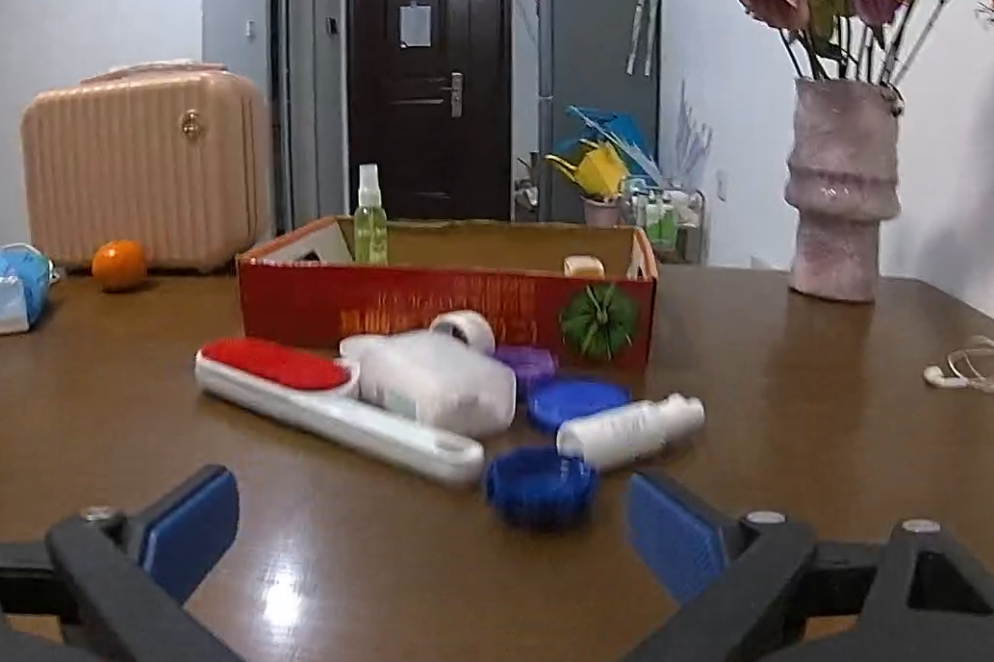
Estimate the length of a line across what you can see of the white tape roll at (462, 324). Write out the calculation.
Physical size ≈ 4.1 cm
Edge pixels: (440, 315), (495, 340)
Size in pixels = √((495 − 440)² + (340 − 315)²) = 60 px
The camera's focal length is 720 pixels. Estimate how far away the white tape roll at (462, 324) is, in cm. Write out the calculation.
Distance from the camera = focal length × physical size / size in pixels = 720 × 4.1 / 60 = 49.2 cm
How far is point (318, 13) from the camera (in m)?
4.339
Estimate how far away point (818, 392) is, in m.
0.462
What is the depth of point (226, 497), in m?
0.123
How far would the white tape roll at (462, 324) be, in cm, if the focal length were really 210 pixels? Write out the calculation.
Distance from the camera = focal length × physical size / size in pixels = 210 × 4.1 / 60 = 14.3 cm
